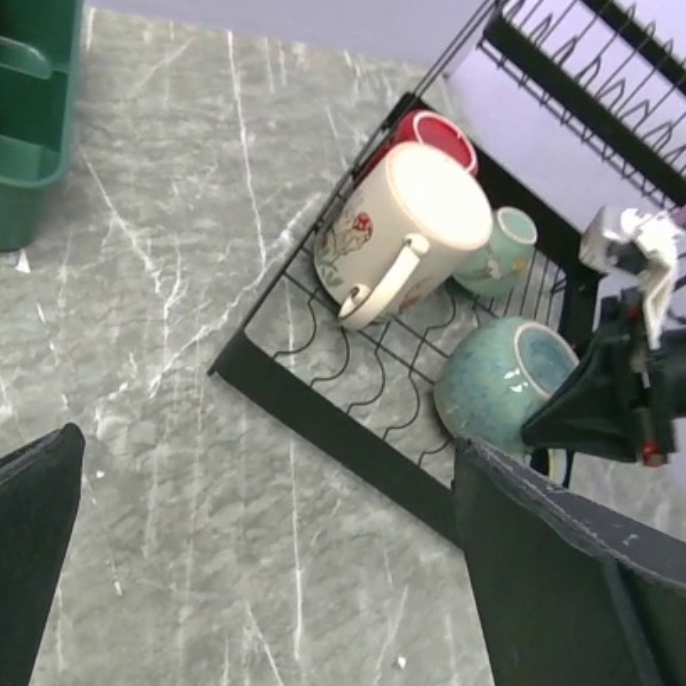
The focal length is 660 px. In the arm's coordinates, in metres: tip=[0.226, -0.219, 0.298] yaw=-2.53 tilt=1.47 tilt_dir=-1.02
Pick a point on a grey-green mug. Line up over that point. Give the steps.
Grey-green mug: pixel (496, 375)
Going straight down, the gripper lands at: (32, 646)
Error right in the image ≈ 0.270 m
Error up in the image ≈ 0.198 m
Image right, in the arm's axes = (cos(yaw), sin(yaw)) = (cos(-2.53), sin(-2.53)) = (-0.819, -0.574)
Image up, in the arm's axes = (-sin(yaw), cos(yaw)) = (0.574, -0.819)
Move = error right × image right + error up × image up = 0.270 × (-0.819, -0.574) + 0.198 × (0.574, -0.819) = (-0.107, -0.317) m
New position = tip + move = (0.226, -0.219) + (-0.107, -0.317) = (0.119, -0.536) m
Distance to move = √((-0.107)² + (-0.317)²) = 0.335 m
Lined up before moving (within 0.02 m)? 0.335 ≥ 0.02, so no
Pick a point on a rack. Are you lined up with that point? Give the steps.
Rack: pixel (311, 426)
Going straight down, the gripper lands at: (32, 646)
Error right in the image ≈ 0.148 m
Error up in the image ≈ 0.153 m
Image right, in the arm's axes = (cos(yaw), sin(yaw)) = (cos(-2.53), sin(-2.53)) = (-0.819, -0.574)
Image up, in the arm's axes = (-sin(yaw), cos(yaw)) = (0.574, -0.819)
Move = error right × image right + error up × image up = 0.148 × (-0.819, -0.574) + 0.153 × (0.574, -0.819) = (-0.033, -0.210) m
New position = tip + move = (0.226, -0.219) + (-0.033, -0.210) = (0.193, -0.429) m
Distance to move = √((-0.033)² + (-0.210)²) = 0.213 m
Lined up (within 0.02 m)? 0.213 ≥ 0.02, so no
